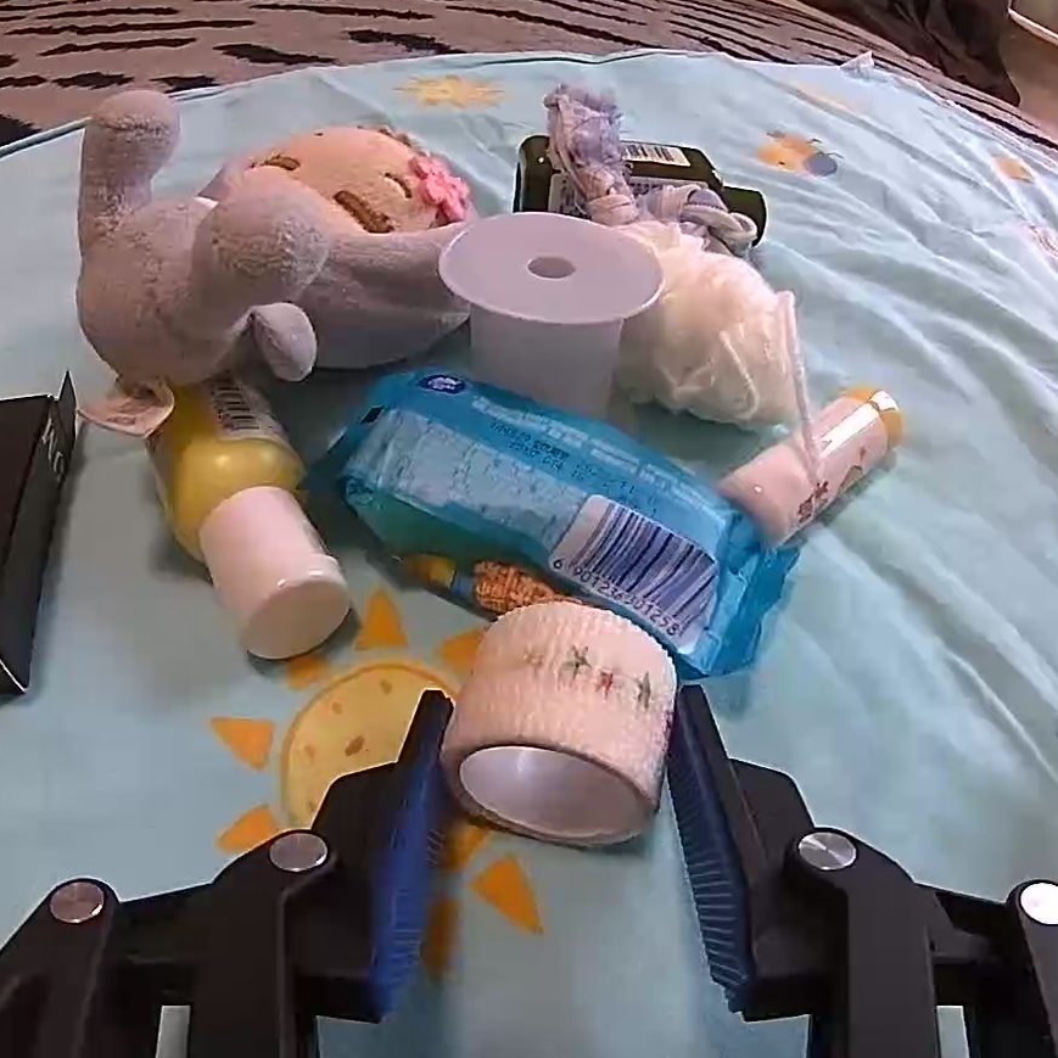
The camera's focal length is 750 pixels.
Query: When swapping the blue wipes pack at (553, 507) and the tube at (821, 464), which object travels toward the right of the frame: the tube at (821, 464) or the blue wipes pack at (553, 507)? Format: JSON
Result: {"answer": "the blue wipes pack"}
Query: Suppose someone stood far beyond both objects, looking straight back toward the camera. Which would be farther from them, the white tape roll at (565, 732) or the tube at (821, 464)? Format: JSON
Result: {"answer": "the white tape roll"}
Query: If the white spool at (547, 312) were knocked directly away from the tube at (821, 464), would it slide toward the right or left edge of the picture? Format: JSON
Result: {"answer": "left"}
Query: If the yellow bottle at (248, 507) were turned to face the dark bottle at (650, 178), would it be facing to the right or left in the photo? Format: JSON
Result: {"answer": "right"}
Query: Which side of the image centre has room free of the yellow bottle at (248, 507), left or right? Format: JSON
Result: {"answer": "right"}
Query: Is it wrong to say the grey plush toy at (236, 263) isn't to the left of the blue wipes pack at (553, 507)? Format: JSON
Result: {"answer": "yes"}
